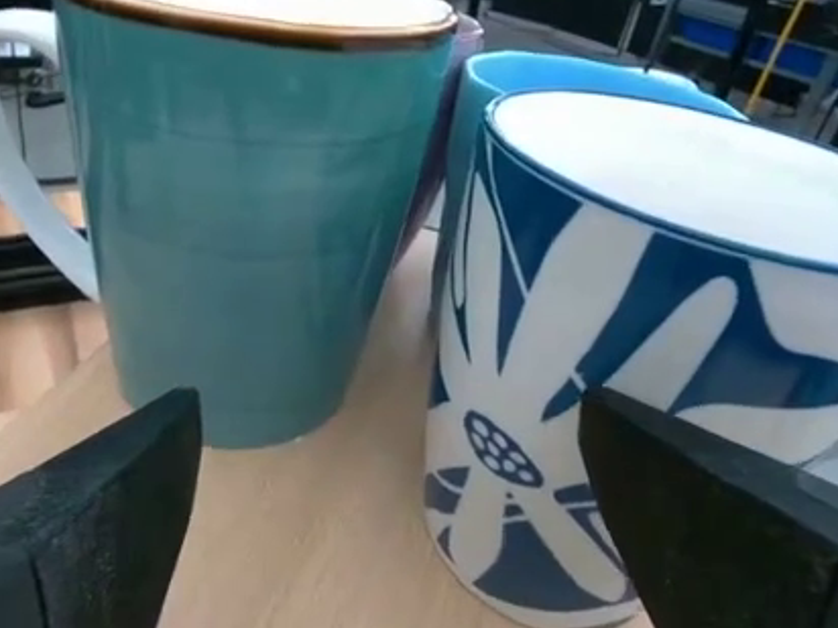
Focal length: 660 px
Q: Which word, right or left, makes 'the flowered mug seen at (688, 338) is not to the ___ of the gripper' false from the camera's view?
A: right
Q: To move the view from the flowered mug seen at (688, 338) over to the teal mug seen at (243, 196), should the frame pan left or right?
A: left
